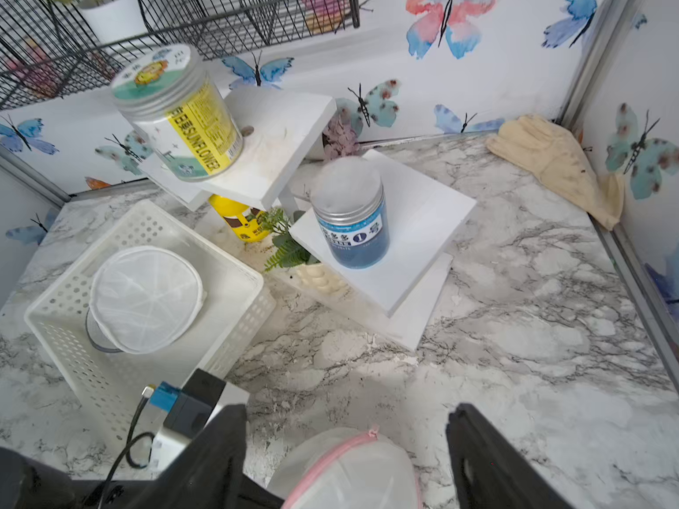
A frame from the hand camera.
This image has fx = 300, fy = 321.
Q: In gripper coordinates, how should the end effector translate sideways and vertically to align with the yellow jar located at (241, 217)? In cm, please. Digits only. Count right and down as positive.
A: -16.2, 7.5
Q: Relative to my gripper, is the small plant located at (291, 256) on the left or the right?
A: left
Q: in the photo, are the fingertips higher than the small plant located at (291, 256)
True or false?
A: false
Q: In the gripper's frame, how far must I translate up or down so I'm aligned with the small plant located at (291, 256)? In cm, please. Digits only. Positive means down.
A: 7.9
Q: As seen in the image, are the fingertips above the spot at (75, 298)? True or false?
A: false
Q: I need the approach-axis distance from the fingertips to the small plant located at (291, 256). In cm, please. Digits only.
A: 26.9
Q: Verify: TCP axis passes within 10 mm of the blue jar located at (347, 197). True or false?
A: false
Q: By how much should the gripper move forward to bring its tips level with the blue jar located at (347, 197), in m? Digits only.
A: 0.173
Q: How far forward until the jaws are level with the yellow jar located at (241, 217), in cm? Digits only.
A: 39.0
